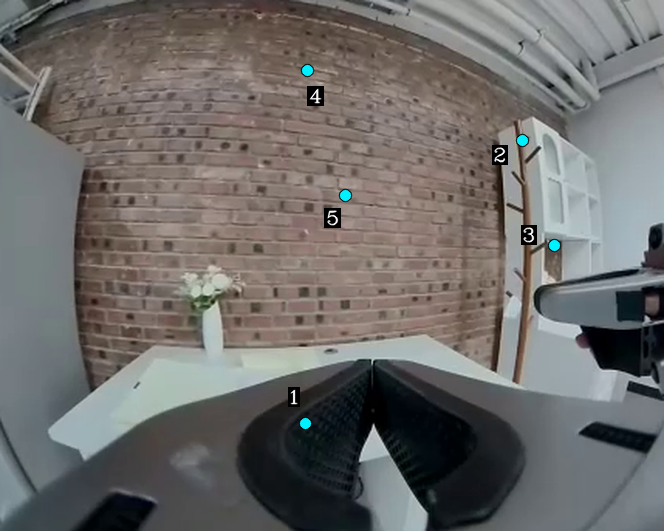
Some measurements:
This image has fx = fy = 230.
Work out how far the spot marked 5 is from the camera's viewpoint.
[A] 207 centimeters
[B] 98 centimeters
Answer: B
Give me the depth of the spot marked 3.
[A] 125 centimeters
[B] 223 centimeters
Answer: A
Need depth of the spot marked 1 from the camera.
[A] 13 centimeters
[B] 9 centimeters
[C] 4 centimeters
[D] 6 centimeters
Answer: D
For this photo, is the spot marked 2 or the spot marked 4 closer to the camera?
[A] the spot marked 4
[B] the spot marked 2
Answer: B
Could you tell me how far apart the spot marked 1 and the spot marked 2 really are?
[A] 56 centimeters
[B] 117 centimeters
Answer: B
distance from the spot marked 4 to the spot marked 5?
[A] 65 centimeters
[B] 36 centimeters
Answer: A
